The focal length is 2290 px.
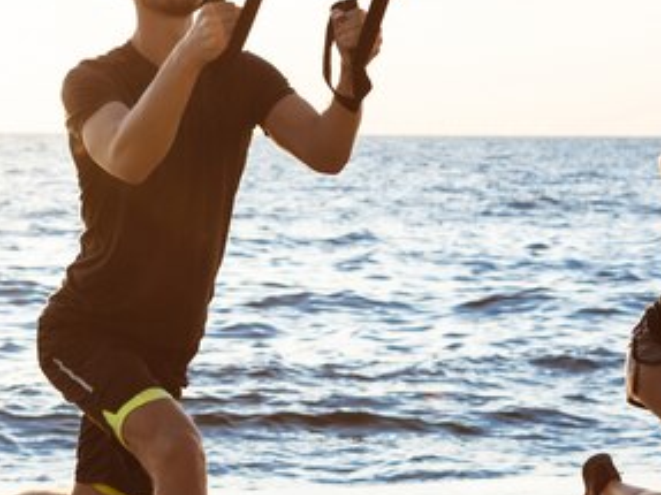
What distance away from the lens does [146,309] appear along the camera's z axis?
217 inches

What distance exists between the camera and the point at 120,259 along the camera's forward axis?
549cm

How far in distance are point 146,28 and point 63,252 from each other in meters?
34.7

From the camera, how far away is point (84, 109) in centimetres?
544

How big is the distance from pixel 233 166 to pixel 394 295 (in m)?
24.3

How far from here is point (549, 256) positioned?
39881 millimetres

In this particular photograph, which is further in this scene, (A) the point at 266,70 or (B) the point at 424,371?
(B) the point at 424,371

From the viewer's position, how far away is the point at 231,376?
61.6 feet

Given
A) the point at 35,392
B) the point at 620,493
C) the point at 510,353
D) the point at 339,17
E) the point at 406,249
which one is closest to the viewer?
the point at 339,17

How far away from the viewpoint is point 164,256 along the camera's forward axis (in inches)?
216

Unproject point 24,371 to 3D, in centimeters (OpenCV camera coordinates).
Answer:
(-257, 104, 1915)

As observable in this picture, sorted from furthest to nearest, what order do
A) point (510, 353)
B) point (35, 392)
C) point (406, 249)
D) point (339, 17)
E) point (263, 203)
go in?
point (263, 203), point (406, 249), point (510, 353), point (35, 392), point (339, 17)

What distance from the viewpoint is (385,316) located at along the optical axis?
26.4 metres

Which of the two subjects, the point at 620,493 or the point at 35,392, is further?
the point at 35,392

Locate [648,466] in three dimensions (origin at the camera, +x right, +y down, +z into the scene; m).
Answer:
(1.87, 1.29, 13.48)

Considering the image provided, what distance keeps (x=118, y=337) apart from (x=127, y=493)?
0.43 m

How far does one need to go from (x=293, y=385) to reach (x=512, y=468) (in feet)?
14.0

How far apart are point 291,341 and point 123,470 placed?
1675 centimetres

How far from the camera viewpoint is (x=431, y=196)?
219 feet

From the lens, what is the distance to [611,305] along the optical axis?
94.9 feet

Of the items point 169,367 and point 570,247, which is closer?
point 169,367

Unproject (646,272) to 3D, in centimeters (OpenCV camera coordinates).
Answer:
(499, 40, 3623)

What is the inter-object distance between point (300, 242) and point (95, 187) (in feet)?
121
